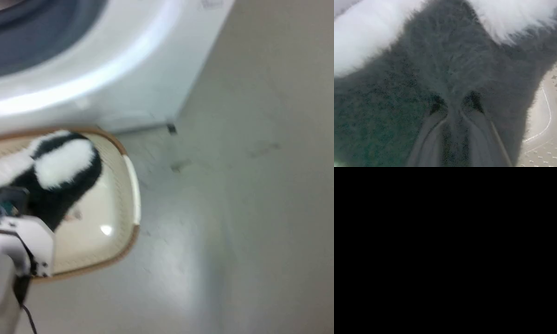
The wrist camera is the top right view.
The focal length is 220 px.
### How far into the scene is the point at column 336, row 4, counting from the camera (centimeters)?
20.7 centimeters

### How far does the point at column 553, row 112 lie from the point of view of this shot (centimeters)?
31.6 centimeters

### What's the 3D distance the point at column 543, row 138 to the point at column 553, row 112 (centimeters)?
4.2 centimeters

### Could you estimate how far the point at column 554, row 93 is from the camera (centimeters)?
31.7 centimeters

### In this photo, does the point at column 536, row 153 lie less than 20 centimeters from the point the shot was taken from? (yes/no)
no

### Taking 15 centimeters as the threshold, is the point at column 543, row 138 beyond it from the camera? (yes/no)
yes

